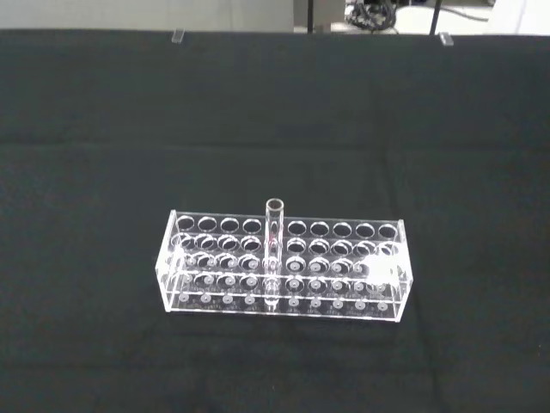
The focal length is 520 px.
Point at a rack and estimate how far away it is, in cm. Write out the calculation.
Position in the image: (344, 297)
Opposite edges: (159, 252), (409, 264)
Apparent size = sqrt((409 - 159)**2 + (264 - 252)**2) = 250 px
True size ~ 25.0 cm
Depth = focal length * true size / apparent size = 520 * 25.0 / 250 = 52.0 cm
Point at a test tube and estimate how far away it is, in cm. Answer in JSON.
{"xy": [273, 249], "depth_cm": 51.0}
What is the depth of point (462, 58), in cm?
94.5
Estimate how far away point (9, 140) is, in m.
0.777
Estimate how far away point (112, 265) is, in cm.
61.4
